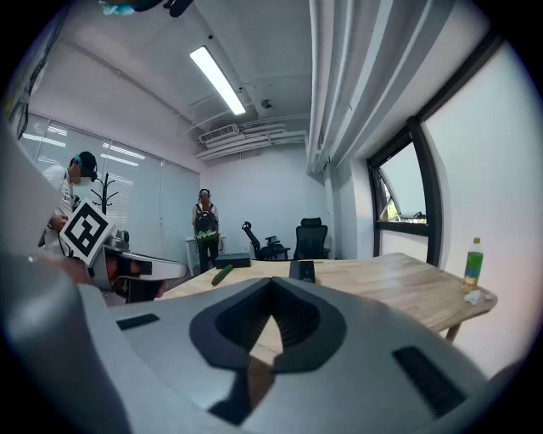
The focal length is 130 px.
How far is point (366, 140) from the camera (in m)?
0.981
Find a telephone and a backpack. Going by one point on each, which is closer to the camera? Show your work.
Telephone: at (303, 269), depth ≈ 55.3 cm
Backpack: at (205, 225), depth ≈ 169.4 cm
Compare the depths: 55.3 < 169.4
Answer: telephone
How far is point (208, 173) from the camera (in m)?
3.178
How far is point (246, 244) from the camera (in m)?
2.892
